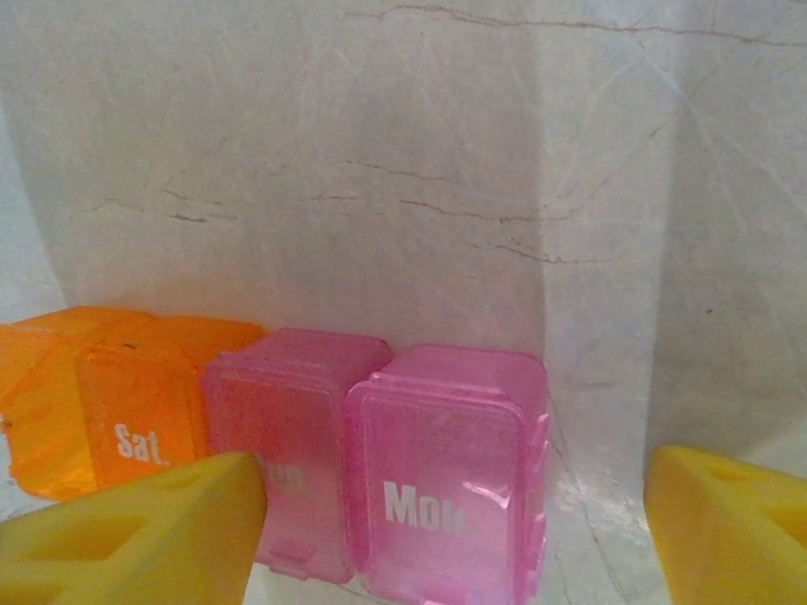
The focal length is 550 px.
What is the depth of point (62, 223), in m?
0.129
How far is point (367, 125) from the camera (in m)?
0.098
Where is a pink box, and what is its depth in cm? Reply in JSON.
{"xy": [275, 394], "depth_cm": 8.7}
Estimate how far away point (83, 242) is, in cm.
12.8
